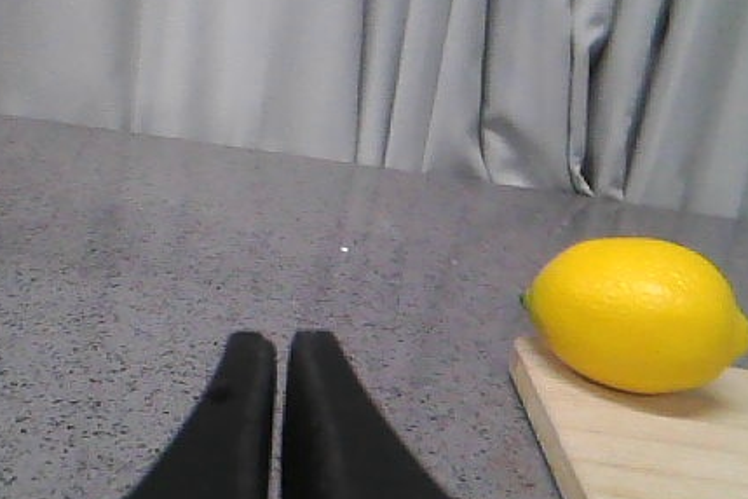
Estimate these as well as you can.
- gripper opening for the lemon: 7.4cm.
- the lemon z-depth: 35.7cm.
